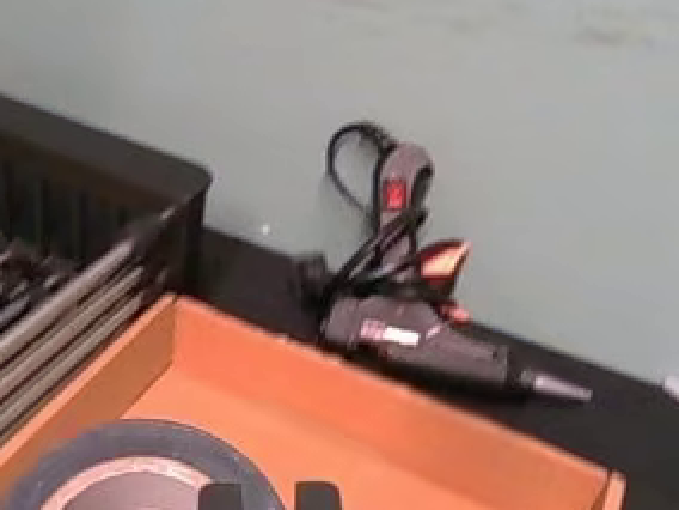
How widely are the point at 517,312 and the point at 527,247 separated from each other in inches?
1.53

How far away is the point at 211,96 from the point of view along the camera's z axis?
19.89 inches

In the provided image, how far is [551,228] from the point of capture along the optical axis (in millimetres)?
462

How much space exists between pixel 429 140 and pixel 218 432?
17.3 centimetres

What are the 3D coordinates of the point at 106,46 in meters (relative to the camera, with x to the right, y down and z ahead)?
(-0.132, -0.118, 0.518)

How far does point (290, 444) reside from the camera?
16.16 inches

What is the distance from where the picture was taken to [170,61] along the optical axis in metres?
0.51

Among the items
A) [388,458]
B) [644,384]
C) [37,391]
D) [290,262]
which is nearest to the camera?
[37,391]

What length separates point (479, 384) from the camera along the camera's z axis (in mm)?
449

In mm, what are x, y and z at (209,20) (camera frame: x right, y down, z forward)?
(-68, -122, 483)

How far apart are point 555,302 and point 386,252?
0.305ft

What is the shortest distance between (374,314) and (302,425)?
65mm

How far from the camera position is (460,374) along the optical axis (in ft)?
1.47

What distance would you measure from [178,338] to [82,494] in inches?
9.58

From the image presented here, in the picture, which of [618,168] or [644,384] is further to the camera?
[644,384]

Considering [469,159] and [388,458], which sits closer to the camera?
[388,458]

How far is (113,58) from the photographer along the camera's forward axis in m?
0.52

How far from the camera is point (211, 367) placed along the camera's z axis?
427 millimetres

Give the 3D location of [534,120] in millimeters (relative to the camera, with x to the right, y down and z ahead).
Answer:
(87, -61, 438)

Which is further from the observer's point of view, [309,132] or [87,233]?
[309,132]

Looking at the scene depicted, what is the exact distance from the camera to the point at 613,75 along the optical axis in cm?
41.4

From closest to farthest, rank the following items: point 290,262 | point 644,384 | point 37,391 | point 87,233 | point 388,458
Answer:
point 37,391
point 388,458
point 87,233
point 644,384
point 290,262

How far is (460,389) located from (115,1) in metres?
0.27
